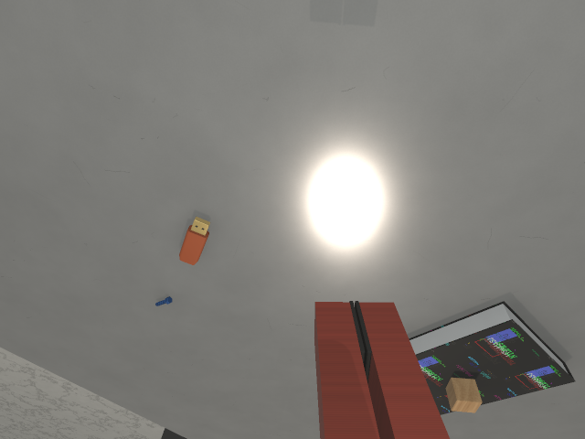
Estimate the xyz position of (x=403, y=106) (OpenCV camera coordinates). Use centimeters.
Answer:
(6.4, -6.5, 19.2)

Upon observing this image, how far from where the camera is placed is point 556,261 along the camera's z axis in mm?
250

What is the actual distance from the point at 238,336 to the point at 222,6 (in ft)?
1.001

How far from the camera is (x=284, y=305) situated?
0.319 m

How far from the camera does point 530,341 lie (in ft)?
0.928

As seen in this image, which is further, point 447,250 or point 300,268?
point 300,268

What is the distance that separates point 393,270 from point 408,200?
7.0cm

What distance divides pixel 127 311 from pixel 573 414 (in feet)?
1.719

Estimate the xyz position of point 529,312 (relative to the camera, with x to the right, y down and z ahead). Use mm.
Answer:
(206, 81, 288)

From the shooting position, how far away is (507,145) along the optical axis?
200 mm

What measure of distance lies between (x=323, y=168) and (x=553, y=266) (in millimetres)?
195

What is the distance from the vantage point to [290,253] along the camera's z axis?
0.276 meters

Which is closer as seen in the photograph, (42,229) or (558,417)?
(42,229)

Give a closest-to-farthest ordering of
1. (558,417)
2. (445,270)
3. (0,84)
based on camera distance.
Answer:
(0,84), (445,270), (558,417)

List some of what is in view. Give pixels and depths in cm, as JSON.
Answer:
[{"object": "book", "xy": [488, 357], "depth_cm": 30.3}, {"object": "plug", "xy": [195, 241], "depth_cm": 26.6}, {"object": "cube", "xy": [463, 395], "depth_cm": 31.7}, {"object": "bolt", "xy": [164, 301], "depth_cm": 32.7}]

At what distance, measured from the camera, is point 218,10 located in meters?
0.172

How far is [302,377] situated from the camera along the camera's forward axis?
403mm

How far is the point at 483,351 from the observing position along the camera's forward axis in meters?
0.299
